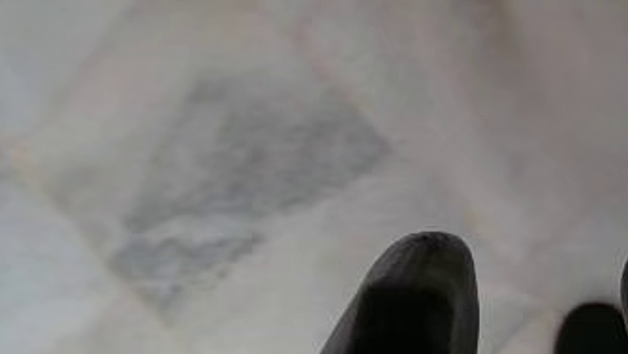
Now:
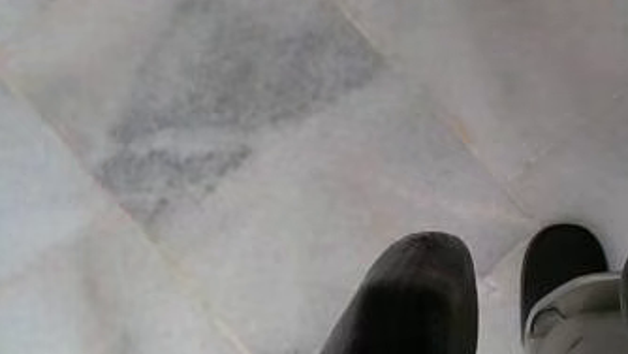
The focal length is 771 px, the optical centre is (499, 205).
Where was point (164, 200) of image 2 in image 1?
[177, 287]
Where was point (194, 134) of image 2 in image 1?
[207, 222]
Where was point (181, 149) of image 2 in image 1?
[194, 236]
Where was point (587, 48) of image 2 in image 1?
[589, 129]
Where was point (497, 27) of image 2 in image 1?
[501, 111]
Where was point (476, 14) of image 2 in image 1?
[480, 98]
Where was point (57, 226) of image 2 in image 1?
[72, 315]
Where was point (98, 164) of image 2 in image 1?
[113, 253]
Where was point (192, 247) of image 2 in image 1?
[206, 333]
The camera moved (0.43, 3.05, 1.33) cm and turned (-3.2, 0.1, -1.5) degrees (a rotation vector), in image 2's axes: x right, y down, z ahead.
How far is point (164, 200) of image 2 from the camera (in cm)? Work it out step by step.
Match in image 1: (177, 287)
Lens distortion: small
Without the rotation = (177, 287) rotated by (3.2, -0.1, 1.5) degrees = (175, 235)
Disparity in y = 235 − 200 = 35 px
Pixels from centre = 235 − 205 = 30 px
Depth = (focal length × move down − pixels from centre × move ahead) ÷ disparity = (771 × 3.05 − 30 × 1.33) ÷ 35 = (2351.55 − 39.9) ÷ 35 = 2311.65 ÷ 35 = 66.0 cm
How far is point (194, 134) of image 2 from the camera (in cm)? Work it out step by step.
Match in image 1: (207, 222)
Lens distortion: small
Without the rotation = (207, 222) rotated by (3.2, -0.1, 1.5) degrees = (206, 171)
Disparity in y = 171 − 134 = 37 px
Pixels from centre = 171 − 205 = -34 px
Depth = (focal length × move down − pixels from centre × move ahead) ÷ disparity = (771 × 3.05 − (-34) × 1.33) ÷ 37 = (2351.55 − (-45.22)) ÷ 37 = 2396.77 ÷ 37 = 64.8 cm
